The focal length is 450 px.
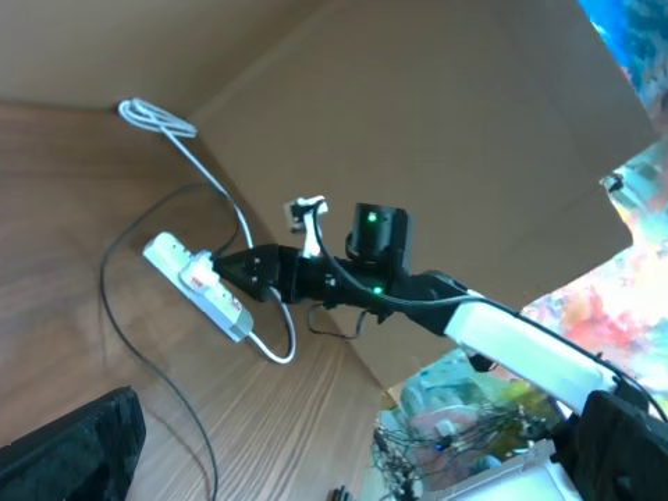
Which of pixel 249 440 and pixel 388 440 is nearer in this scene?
pixel 249 440

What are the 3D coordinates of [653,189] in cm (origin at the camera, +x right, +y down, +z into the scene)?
(160.4, -30.5, 213.0)

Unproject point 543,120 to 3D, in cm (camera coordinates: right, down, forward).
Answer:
(41.7, -26.0, 86.5)

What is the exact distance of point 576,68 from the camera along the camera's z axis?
827mm

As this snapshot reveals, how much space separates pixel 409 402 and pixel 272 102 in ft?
7.21

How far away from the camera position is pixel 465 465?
104.11 inches

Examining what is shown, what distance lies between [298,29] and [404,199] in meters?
0.41

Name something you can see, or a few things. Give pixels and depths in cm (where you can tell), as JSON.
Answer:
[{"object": "brown cardboard wall", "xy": [450, 125], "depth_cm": 90.8}, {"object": "socket", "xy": [194, 279], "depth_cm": 66.6}, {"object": "thick white cord", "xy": [173, 128]}]

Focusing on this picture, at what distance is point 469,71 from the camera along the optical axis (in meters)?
0.88

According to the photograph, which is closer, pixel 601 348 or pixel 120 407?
pixel 120 407

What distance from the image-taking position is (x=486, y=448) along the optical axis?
2.59 metres

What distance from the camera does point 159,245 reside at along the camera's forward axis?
2.197 ft

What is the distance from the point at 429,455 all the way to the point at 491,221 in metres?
2.22

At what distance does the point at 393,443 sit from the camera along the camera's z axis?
2.67 m

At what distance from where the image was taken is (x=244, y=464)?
598 millimetres

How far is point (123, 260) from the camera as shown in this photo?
632 millimetres

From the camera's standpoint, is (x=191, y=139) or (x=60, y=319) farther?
(x=191, y=139)

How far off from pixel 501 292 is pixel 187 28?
0.78 meters
